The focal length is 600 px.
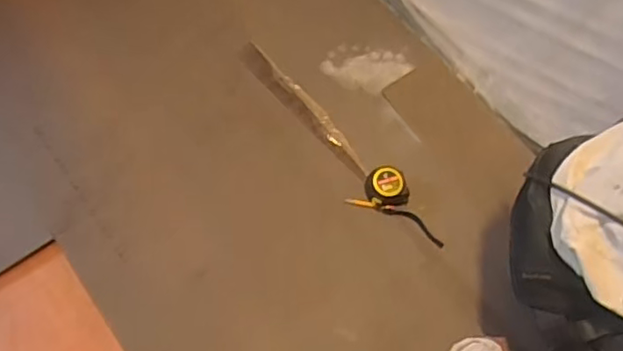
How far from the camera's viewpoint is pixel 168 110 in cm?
108.1

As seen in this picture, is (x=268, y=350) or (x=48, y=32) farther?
(x=48, y=32)

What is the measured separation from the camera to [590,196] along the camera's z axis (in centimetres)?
67.0

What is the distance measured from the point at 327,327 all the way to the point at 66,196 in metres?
0.47

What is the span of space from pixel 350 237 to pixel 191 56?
1.493 ft

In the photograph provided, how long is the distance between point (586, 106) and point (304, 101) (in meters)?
0.46

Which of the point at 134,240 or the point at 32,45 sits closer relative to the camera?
the point at 134,240

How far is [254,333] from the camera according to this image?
0.91 meters

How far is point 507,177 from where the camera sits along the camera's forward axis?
1013 mm

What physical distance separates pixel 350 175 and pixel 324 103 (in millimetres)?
147

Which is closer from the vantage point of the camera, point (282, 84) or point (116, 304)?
point (116, 304)

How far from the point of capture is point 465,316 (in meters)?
0.92

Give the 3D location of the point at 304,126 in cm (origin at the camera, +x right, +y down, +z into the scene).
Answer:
(-1.3, -8.7, 107.0)

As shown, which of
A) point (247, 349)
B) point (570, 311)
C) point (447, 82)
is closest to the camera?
point (570, 311)

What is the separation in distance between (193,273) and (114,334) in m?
0.15

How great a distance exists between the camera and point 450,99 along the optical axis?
107.1 centimetres

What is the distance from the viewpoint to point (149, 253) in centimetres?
95.5

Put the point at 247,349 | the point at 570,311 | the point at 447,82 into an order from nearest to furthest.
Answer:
the point at 570,311 → the point at 247,349 → the point at 447,82

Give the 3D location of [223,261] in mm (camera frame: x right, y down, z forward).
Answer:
(-142, 137, 968)

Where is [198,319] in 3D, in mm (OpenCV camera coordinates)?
(-171, 219, 913)

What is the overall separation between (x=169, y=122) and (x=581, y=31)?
69.3 cm

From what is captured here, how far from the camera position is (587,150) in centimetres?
71.6

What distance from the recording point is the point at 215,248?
3.197 ft
